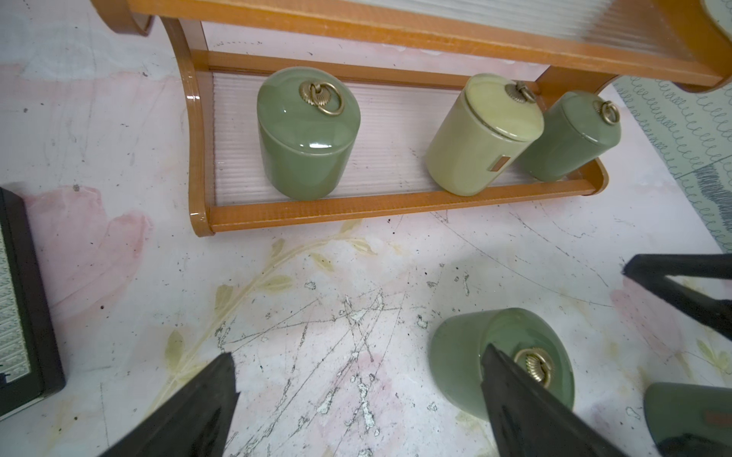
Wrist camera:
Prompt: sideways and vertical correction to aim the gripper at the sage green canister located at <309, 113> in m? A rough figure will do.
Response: left 0.03 m; up 0.07 m

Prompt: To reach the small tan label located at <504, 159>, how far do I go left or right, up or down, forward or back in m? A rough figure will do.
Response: right 0.13 m; up 0.03 m; forward 0.17 m

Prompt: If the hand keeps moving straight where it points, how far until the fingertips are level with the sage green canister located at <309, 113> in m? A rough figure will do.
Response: approximately 0.12 m

